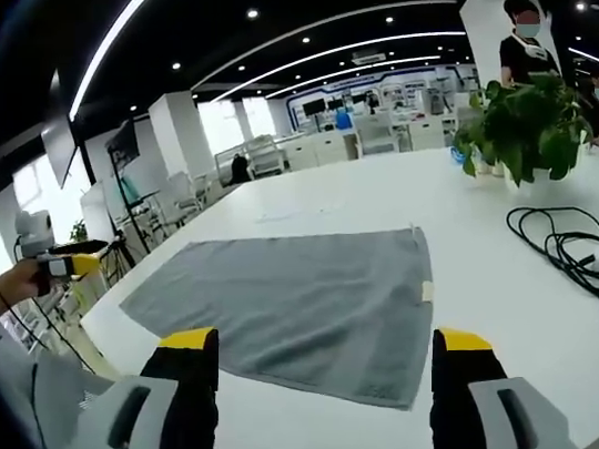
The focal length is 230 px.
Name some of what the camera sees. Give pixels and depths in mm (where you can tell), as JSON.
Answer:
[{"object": "towel", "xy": [306, 302], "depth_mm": 345}, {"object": "potted plant", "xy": [523, 123]}, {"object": "looped black cable", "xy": [561, 246]}]

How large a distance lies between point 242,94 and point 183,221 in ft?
14.626

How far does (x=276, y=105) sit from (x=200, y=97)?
7.307ft

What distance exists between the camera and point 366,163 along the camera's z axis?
39.26 inches

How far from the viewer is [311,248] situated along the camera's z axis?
0.484 meters

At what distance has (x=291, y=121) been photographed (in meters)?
6.386

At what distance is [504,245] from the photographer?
285 mm

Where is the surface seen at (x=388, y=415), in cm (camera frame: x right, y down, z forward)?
(8.1, 18.4, 15.7)

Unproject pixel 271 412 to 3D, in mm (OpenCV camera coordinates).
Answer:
(-36, 204, 193)

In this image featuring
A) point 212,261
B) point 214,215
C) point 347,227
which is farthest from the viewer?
point 214,215

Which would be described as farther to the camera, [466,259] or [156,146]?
[156,146]

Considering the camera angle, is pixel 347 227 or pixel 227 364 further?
pixel 347 227

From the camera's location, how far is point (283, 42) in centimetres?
367.2

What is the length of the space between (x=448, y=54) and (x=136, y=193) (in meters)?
7.821

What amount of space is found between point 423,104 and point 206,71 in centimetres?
411.1

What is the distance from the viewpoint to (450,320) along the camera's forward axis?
22.5 centimetres

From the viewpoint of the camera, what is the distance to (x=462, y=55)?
4.244 meters

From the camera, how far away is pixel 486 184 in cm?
48.8
